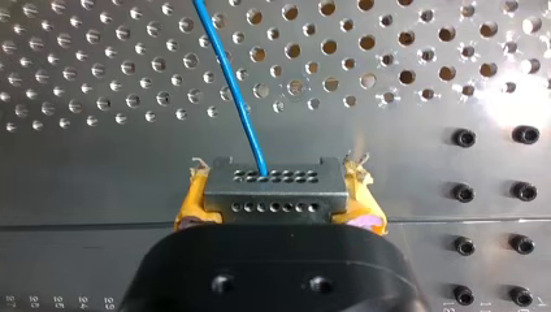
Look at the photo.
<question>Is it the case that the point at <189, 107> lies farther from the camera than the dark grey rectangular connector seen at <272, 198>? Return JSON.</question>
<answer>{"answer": true}</answer>
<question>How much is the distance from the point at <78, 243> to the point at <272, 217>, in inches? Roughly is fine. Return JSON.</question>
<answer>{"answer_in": 8}</answer>
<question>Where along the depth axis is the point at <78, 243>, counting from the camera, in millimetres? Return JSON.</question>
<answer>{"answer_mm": 265}</answer>
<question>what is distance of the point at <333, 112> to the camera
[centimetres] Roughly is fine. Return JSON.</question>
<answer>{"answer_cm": 22}</answer>
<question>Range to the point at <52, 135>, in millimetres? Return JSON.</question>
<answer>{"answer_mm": 253}</answer>
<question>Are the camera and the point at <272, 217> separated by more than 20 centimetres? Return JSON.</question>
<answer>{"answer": false}</answer>
